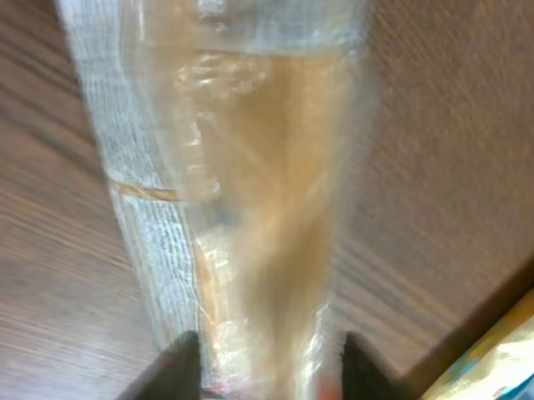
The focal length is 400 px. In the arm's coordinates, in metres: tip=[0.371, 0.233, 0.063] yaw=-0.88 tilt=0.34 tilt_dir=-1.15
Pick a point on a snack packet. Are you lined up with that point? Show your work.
Snack packet: at (234, 170)
Spot straight below the gripper: (212, 219)
Gap right in the picture ≈ 0.009 m
Gap up in the picture ≈ 0.017 m
Picture right, in the arm's axes = (cos(yaw), sin(yaw)) = (cos(-0.88), sin(-0.88)) = (0.637, -0.771)
Picture up, in the arm's axes = (-sin(yaw), cos(yaw)) = (0.771, 0.637)
Move = gap right * picture right + gap up * picture up = 0.009 * (0.637, -0.771) + 0.017 * (0.771, 0.637) = (0.019, 0.004) m
Goal = tip + move = (0.371, 0.233) + (0.019, 0.004) = (0.390, 0.237) m
Distance to move = sqrt(0.019^2 + 0.004^2) = 0.019 m
Lined up (within 0.02 m)? 0.019 < 0.02, so yes
